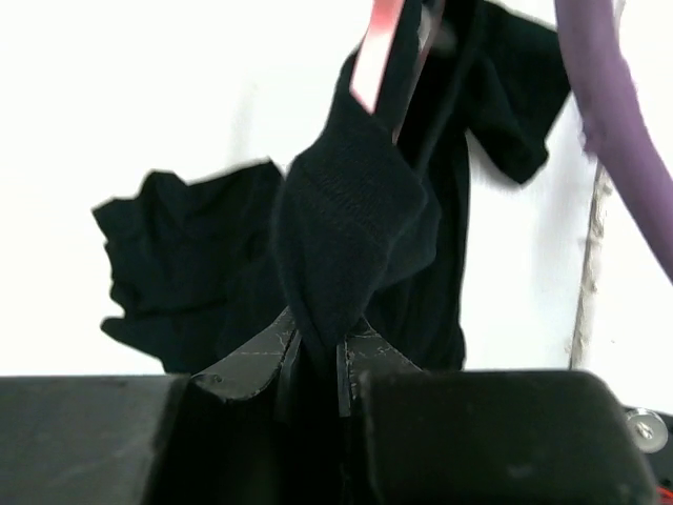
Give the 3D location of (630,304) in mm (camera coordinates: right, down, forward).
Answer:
(228, 36, 318)

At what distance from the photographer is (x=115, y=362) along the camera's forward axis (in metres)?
0.41

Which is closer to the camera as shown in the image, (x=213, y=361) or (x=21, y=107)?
(x=213, y=361)

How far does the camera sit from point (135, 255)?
0.40 metres

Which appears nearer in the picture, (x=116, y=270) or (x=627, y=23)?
(x=627, y=23)

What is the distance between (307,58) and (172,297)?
0.26 metres

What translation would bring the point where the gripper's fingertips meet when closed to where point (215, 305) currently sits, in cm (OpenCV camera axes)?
(-10.8, 2.7, 22.5)

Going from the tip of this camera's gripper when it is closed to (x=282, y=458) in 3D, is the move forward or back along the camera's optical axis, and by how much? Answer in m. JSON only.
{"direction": "back", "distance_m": 0.066}

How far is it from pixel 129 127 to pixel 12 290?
0.722 feet

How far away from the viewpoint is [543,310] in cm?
33.1

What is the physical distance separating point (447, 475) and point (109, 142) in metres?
0.48

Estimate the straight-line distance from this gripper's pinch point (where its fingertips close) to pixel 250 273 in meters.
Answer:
0.23

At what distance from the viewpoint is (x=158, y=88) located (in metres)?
0.41

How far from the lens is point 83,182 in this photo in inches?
16.81

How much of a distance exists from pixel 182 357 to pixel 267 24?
322 millimetres

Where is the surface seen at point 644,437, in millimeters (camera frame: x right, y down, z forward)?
(237, 139, 316)

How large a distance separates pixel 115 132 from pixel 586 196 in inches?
17.62

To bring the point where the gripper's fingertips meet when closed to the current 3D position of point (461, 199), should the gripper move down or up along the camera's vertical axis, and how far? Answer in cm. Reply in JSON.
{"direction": "up", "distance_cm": 6.5}

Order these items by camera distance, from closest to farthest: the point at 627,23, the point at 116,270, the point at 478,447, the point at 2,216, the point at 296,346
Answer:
the point at 478,447 → the point at 296,346 → the point at 627,23 → the point at 116,270 → the point at 2,216

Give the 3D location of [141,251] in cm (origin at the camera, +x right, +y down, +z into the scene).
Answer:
(-19.1, -0.6, 39.5)

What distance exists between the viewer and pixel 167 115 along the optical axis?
1.343ft

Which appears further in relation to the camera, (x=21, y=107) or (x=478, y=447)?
(x=21, y=107)

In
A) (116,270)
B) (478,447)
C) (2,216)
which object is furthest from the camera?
(2,216)

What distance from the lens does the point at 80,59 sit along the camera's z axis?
1.426ft

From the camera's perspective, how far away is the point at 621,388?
1.041 feet

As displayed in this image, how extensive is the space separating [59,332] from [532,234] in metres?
0.47

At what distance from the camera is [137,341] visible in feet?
1.23
